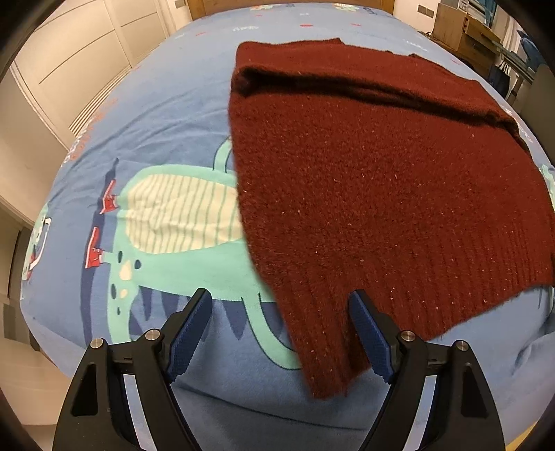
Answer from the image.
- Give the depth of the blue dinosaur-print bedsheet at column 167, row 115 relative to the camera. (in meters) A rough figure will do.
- 0.23 m
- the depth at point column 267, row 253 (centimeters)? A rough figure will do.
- 14 cm
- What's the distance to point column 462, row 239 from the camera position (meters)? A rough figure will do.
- 0.13 m
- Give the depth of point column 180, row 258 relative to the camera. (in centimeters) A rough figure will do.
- 15 cm
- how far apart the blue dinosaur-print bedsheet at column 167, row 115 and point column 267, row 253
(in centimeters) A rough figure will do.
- 25 cm
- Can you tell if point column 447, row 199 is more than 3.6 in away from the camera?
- yes
